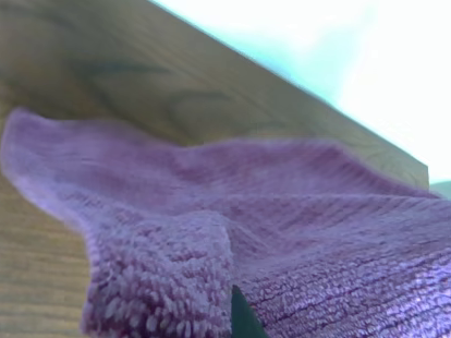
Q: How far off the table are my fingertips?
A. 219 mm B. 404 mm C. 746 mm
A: A
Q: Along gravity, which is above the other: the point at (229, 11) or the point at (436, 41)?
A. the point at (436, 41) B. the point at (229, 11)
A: A
